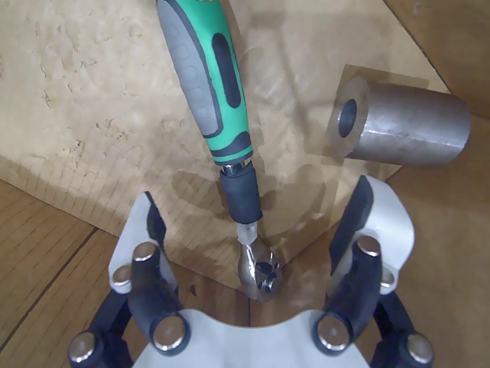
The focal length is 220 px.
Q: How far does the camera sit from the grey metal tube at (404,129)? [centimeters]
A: The depth is 9.7 cm.
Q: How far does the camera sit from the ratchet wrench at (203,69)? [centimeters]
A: The depth is 8.9 cm.
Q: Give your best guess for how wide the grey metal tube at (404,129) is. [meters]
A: Somewhere near 0.038 m.
